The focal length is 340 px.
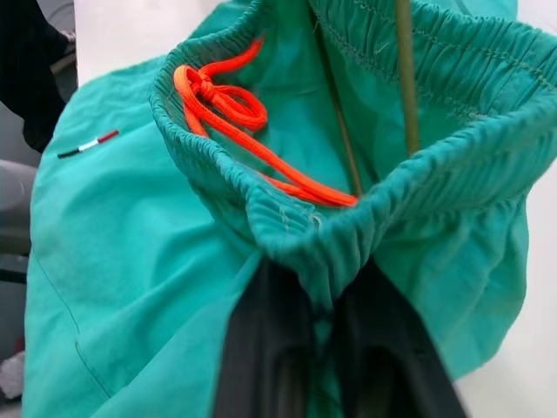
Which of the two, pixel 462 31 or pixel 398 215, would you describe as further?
pixel 462 31

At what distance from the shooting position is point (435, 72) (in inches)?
4.12

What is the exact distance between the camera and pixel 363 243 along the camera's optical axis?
6.2 centimetres

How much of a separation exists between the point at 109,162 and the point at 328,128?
122 mm

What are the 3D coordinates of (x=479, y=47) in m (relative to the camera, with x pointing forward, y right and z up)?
(0.093, 0.056, 0.044)

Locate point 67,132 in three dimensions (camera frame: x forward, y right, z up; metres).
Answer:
(0.223, -0.136, 0.050)

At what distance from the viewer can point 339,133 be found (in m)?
0.156

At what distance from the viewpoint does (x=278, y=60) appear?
15.6cm

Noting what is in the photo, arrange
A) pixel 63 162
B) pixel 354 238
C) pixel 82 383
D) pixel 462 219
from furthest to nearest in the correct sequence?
pixel 63 162, pixel 82 383, pixel 462 219, pixel 354 238

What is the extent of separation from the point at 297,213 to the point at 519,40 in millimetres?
72

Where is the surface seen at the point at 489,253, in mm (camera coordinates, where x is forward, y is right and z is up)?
(87, 55, -11)

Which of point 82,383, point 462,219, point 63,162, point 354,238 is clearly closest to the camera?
point 354,238

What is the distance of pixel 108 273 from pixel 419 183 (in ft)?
0.506

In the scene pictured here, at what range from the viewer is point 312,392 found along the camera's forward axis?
0.216 feet

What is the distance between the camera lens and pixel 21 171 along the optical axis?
1.089 ft

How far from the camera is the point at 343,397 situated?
62 millimetres

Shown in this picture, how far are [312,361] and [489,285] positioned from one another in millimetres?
73

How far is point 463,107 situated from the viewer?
10.2cm

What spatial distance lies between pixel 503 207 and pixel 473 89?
0.038m

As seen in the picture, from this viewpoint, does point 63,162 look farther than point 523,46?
Yes

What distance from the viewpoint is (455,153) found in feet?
0.209

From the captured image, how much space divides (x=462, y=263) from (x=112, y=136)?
203 millimetres
